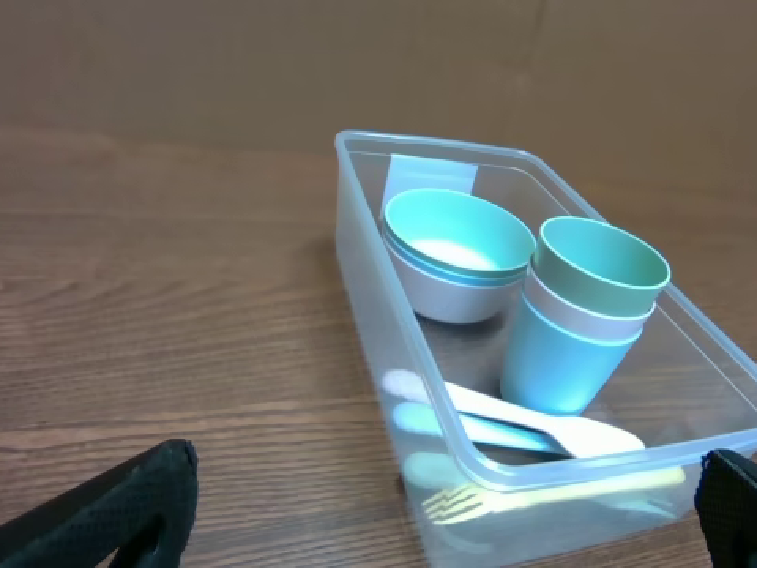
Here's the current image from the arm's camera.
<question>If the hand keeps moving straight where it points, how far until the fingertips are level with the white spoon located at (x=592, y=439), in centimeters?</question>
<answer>~16.2 centimeters</answer>
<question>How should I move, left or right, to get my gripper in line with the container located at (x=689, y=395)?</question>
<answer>right</answer>
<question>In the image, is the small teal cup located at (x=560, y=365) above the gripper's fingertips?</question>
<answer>yes</answer>
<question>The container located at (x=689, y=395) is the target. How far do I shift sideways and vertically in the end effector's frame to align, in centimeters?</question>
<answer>right: 14.1 centimeters, down: 11.9 centimeters</answer>
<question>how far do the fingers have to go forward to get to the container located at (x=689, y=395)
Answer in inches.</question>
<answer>~6.7 inches</answer>
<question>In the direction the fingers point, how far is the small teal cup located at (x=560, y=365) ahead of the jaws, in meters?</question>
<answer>~0.169 meters</answer>
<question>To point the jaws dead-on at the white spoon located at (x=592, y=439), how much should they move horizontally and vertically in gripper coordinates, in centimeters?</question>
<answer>right: 8.4 centimeters, down: 14.4 centimeters</answer>
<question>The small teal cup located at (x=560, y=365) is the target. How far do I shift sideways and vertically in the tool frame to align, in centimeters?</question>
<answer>right: 6.2 centimeters, down: 9.5 centimeters</answer>
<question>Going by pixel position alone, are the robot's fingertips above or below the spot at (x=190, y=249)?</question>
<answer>below</answer>
